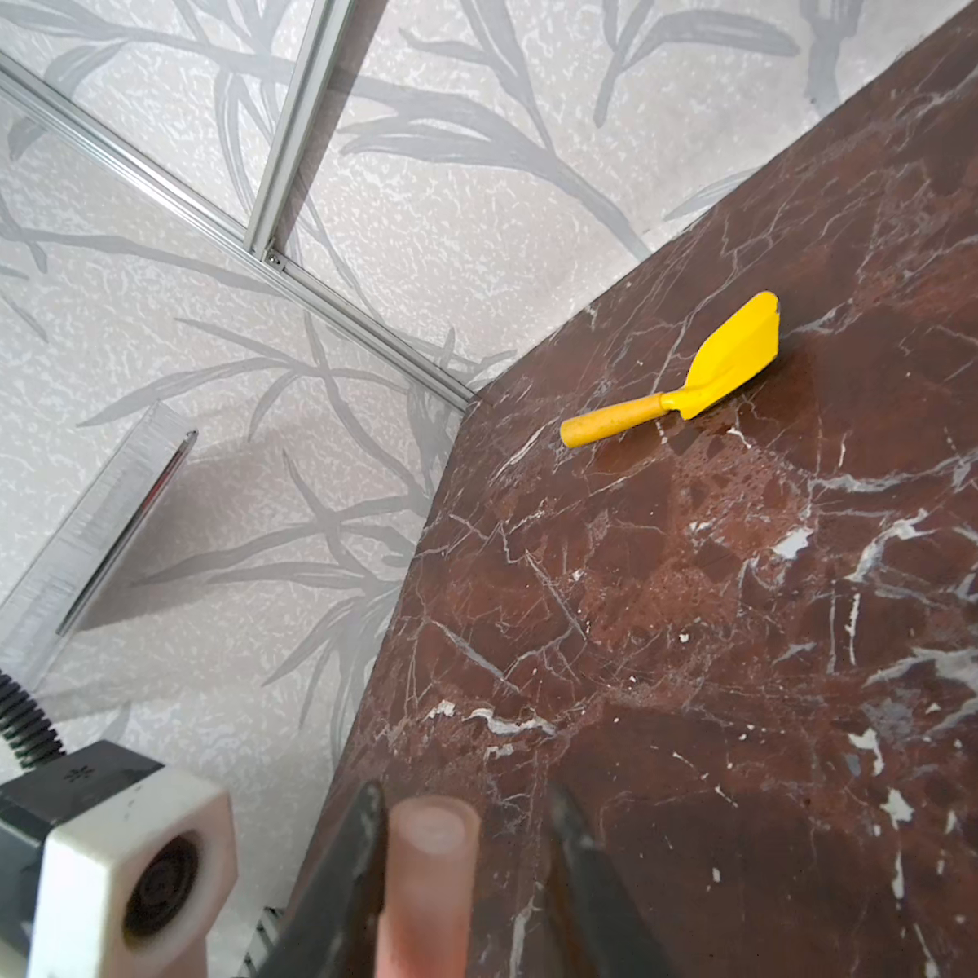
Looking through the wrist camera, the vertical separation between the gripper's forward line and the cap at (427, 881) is 0.3 cm down.
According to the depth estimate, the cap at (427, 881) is 8.7 cm from the camera.
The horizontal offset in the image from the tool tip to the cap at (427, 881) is 0.4 cm left.
